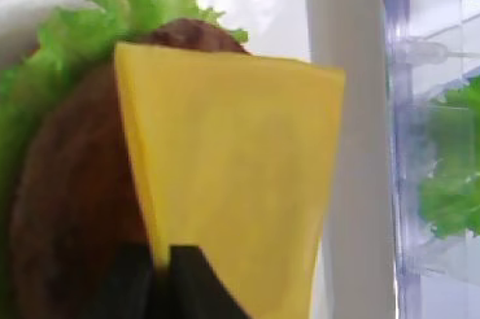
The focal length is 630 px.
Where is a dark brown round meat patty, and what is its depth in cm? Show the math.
Location: (77, 209)
Edge pixels: (13, 216), (134, 193)
Span in pixels = √((134 − 13)² + (216 − 193)²) = 123 px
Real span ≈ 2.6 cm
Distance = focal length × real span / span in pixels = 630 × 2.6 / 123 = 13.3 cm
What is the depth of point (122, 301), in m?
0.093
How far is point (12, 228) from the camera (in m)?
0.133
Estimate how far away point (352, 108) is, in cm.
23.7
